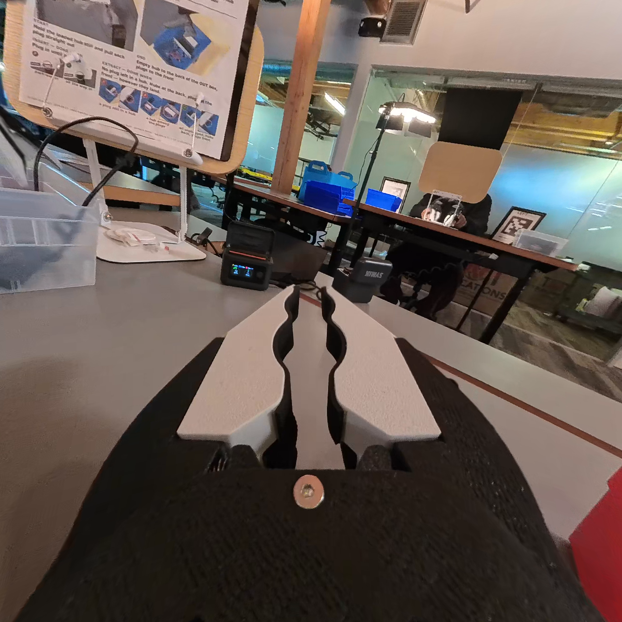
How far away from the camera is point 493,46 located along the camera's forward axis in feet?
8.772

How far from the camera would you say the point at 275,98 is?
179.96 inches

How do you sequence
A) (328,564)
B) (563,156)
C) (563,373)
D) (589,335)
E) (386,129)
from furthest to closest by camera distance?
(589,335) > (563,156) > (563,373) > (386,129) > (328,564)

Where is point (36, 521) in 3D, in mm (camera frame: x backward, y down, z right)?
(-121, 98, -127)

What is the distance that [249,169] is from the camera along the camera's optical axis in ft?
14.549

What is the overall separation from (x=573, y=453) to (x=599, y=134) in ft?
13.001

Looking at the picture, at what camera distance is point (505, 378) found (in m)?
0.373

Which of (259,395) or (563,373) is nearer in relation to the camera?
(259,395)

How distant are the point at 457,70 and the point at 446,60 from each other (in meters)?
0.164

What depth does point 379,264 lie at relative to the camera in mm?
440

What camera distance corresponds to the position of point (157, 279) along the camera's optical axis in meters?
0.369

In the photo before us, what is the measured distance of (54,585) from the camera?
0.140ft

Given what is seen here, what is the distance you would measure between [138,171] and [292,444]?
11.477 feet

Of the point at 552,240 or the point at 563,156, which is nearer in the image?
the point at 552,240

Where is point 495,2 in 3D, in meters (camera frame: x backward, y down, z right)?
(-2.592, -3.061, 1.835)

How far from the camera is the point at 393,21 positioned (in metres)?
3.012

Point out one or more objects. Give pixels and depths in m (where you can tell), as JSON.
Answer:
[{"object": "grey table", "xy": [118, 336], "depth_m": 0.244}, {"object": "instruction board", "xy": [128, 67], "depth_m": 0.382}, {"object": "grey block", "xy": [366, 276], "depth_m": 0.443}, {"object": "screen", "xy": [247, 266], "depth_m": 0.398}, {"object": "clear box", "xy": [43, 242]}]

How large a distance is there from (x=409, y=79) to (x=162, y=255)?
4206 millimetres
